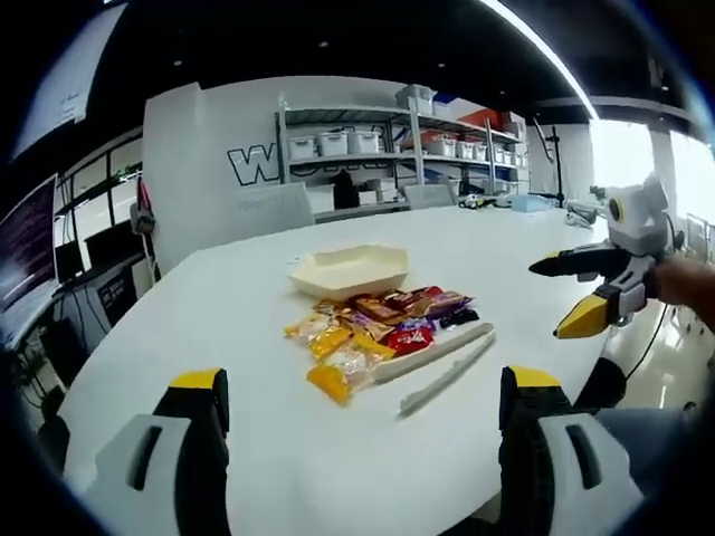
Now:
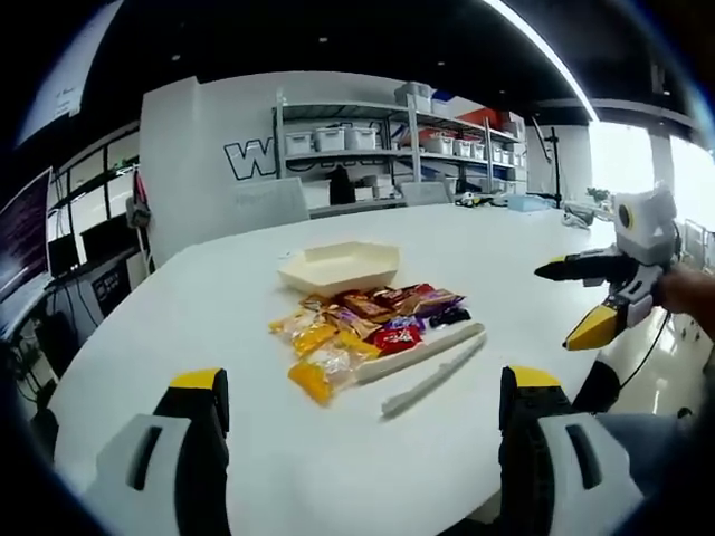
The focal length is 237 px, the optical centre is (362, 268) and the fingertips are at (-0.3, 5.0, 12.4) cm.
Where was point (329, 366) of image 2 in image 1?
[347, 368]
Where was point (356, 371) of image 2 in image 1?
[373, 371]
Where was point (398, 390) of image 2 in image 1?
[413, 388]
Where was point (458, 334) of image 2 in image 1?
[468, 334]
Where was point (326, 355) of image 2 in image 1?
[344, 357]
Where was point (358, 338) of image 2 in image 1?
[372, 340]
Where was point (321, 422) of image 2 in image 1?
[334, 422]
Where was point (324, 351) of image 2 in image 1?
[342, 353]
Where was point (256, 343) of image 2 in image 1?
[269, 347]
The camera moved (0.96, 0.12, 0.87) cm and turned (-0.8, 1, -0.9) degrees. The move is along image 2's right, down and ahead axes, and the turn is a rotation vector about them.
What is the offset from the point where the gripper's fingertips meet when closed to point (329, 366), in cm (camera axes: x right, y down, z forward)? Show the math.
Match in image 1: (347, 368)
Lens distortion: too large to triangulate
Estimated depth ≈ 18.3 cm
Right of the camera ≈ -2.8 cm
Down from the camera ≈ 8.1 cm
From the fingertips = (right, down, depth) − fingertips = (-2.8, 8.1, 18.3) − (-0.3, 5.0, 12.4) = (-2.5, 3.1, 5.9) cm
Between the fingers? no
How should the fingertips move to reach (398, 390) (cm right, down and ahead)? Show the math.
Match in image 1: (413, 388)
Lens distortion: too large to triangulate
Estimated depth ≈ 17.3 cm
Right of the camera ≈ 3.0 cm
Down from the camera ≈ 9.9 cm
From the fingertips = (right, down, depth) − fingertips = (3.0, 9.9, 17.3) − (-0.3, 5.0, 12.4) = (3.3, 4.9, 4.9) cm
Between the fingers? no
